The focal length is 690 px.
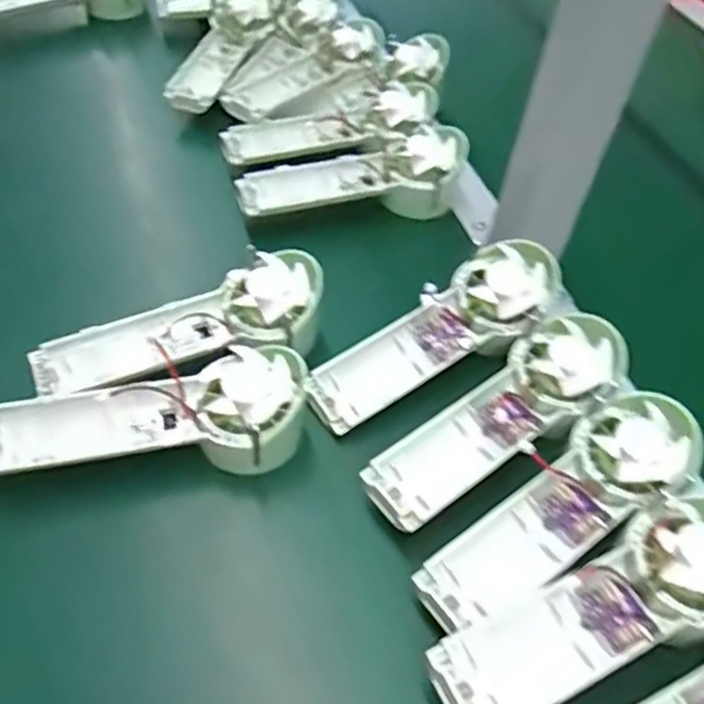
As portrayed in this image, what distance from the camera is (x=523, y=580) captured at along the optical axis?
35.4cm

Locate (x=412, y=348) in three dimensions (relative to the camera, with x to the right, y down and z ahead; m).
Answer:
(0.039, -0.002, 0.440)

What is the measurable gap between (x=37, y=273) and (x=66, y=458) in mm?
288

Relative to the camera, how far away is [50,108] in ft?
1.96

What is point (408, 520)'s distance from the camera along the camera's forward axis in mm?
357

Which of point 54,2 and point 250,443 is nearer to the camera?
point 250,443

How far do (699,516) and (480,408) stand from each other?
126mm

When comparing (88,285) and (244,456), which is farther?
(88,285)

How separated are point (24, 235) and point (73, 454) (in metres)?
0.30

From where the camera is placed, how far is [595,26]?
38.7 centimetres

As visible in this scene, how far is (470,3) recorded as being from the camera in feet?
3.80

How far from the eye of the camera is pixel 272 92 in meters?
0.58

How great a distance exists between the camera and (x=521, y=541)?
0.36 metres

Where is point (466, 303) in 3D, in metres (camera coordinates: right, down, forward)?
(0.075, -0.032, 0.451)

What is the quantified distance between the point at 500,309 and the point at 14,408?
29.2 centimetres

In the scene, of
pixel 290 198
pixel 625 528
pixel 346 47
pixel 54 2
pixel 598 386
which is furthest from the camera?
pixel 54 2

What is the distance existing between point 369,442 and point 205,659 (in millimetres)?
152

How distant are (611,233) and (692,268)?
0.390ft

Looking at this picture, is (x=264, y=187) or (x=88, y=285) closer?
(x=264, y=187)

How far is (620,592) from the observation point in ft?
1.08

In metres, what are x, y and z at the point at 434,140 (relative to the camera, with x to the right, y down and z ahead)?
(0.064, -0.164, 0.535)

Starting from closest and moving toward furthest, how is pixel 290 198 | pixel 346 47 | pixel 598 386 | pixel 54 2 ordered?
pixel 598 386 < pixel 290 198 < pixel 346 47 < pixel 54 2

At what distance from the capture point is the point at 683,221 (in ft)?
3.08
